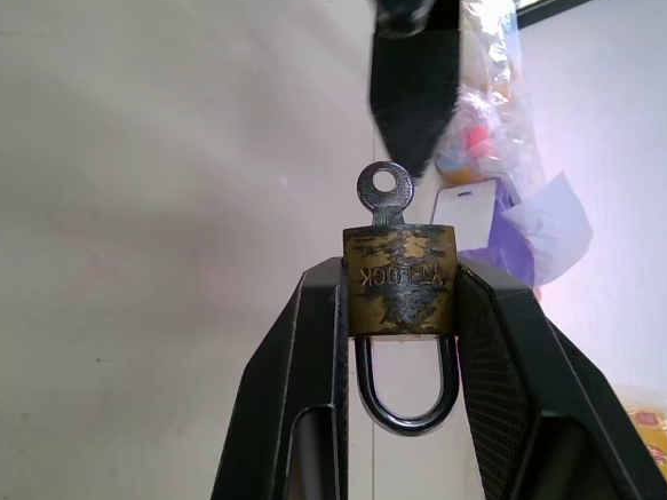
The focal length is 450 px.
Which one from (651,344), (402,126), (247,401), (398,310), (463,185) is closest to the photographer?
(247,401)

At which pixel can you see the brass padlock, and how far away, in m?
(398, 280), 0.092 m

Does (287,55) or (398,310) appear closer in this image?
(398,310)

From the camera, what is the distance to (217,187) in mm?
214

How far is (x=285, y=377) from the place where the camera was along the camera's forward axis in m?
0.064

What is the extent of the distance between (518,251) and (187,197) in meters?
0.320

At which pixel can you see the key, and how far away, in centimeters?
(384, 192), 10.5 centimeters

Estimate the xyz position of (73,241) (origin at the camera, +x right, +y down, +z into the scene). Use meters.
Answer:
(-0.089, -0.003, 0.151)

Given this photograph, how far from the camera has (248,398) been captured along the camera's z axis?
0.202ft

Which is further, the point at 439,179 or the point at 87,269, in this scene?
the point at 439,179

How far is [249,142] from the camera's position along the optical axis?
241mm

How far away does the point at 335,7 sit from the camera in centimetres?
36.4

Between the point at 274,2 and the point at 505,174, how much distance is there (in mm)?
250

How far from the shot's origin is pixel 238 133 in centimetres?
23.4

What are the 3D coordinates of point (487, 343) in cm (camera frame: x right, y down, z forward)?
(2.5, 1.5, 7.3)

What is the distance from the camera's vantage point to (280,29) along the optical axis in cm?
28.8

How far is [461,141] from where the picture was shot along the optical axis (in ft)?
1.423

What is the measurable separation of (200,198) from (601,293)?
23.87 inches
